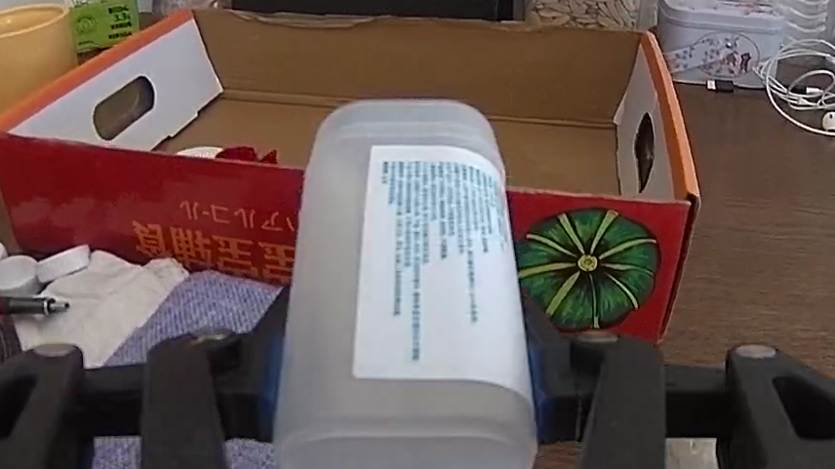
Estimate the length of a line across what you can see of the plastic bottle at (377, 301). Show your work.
True span ≈ 3.5 cm
Endpoints: (290, 301), (519, 301)
Span in pixels = 519 - 290 = 229 px
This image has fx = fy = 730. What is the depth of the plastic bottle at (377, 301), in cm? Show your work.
Distance from the camera = focal length · true span / span in pixels = 730 · 3.5 / 229 = 11.2 cm
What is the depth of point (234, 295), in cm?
25.9
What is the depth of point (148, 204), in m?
0.306
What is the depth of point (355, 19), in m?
0.487
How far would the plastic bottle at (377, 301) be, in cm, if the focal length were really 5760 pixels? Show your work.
Distance from the camera = focal length · true span / span in pixels = 5760 · 3.5 / 229 = 88.0 cm
